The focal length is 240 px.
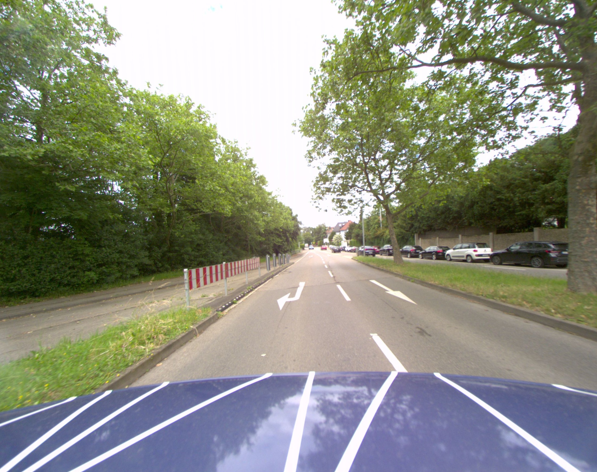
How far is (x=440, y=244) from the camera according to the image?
93.4ft

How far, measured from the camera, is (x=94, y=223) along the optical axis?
12.1 m

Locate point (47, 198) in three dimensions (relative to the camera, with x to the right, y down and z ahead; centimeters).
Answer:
(-1017, -149, 1075)

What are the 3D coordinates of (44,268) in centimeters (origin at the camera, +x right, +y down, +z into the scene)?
(-1040, 139, 1068)

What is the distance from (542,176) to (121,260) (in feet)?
88.8

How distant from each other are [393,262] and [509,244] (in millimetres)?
10233

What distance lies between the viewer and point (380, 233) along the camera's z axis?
4497 centimetres

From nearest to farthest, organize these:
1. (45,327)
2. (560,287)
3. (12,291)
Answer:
(560,287) → (45,327) → (12,291)

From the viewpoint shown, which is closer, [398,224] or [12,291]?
[12,291]

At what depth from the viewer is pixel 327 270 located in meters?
17.0

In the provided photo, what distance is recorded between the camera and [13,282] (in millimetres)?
10283

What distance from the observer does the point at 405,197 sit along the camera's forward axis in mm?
17456

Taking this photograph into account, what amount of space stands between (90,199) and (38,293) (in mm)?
4769

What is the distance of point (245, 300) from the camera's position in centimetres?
835

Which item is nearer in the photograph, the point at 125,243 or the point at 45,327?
the point at 45,327

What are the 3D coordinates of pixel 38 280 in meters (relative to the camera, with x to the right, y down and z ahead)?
(-10.53, 1.85, 10.53)

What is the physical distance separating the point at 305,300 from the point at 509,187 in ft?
72.6

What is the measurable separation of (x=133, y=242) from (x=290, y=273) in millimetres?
9297

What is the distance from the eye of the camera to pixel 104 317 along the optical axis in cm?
774

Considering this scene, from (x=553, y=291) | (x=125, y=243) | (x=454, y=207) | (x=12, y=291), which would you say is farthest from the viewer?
(x=454, y=207)

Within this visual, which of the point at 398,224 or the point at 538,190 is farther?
the point at 398,224

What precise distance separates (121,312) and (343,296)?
7460 millimetres

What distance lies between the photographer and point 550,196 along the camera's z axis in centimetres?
1568
